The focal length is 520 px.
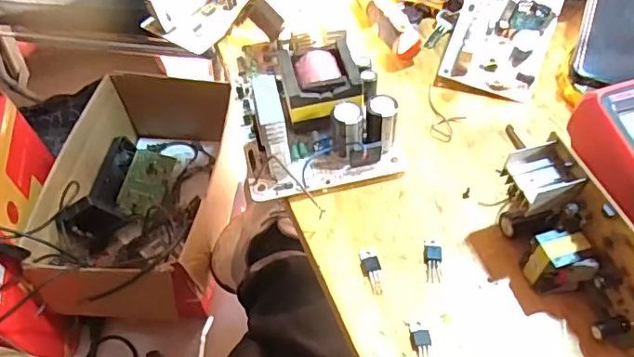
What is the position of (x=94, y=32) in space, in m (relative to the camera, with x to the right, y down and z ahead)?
(-0.547, -0.360, 1.285)

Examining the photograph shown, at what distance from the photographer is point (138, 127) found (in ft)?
3.456

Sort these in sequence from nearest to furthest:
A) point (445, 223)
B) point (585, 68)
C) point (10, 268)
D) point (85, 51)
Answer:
point (445, 223) < point (585, 68) < point (10, 268) < point (85, 51)

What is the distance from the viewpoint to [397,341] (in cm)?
29.8

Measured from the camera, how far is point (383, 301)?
313 mm

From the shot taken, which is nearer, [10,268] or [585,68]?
[585,68]

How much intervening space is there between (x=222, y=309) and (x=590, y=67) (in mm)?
715

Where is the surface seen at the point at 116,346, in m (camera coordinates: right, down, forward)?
(-0.330, 0.277, 0.862)

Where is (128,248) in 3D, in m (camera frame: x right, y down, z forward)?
(-0.327, 0.122, 0.908)

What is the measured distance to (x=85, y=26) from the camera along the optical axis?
1.262 meters

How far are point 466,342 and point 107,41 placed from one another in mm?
1269

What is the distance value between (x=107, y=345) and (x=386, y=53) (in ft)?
2.296

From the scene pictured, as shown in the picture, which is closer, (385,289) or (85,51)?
(385,289)

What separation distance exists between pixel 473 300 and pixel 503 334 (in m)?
0.024

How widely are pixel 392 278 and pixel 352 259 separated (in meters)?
0.028

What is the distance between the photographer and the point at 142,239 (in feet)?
3.013

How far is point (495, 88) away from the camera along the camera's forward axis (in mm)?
399

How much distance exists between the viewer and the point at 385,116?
1.121 feet

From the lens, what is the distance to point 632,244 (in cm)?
26.3

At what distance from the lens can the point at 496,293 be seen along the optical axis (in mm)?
310

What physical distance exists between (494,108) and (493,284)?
145mm

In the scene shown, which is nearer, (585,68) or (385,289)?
(385,289)

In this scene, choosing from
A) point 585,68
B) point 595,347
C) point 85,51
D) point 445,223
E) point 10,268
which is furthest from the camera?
point 85,51
